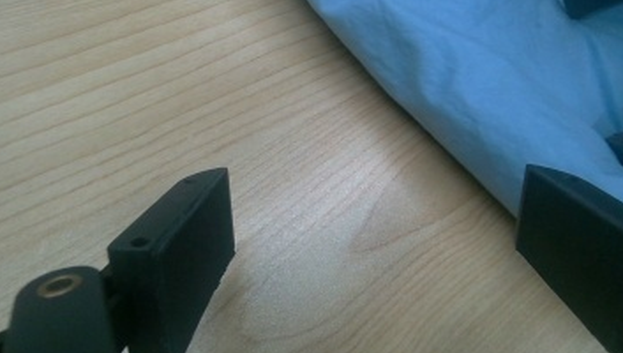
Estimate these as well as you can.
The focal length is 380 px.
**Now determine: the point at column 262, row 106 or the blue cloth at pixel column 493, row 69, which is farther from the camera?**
the point at column 262, row 106

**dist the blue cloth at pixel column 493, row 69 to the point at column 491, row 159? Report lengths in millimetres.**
36 millimetres

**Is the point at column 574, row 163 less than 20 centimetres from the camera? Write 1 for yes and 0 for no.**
1

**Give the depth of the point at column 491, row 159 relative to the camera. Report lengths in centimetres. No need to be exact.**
11 centimetres

